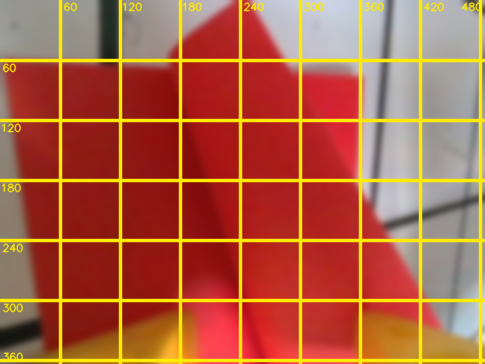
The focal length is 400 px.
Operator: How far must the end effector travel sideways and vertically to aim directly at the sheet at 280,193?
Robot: 0.0 inches right, 1.4 inches up
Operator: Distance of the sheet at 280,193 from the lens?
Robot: About 3.2 inches
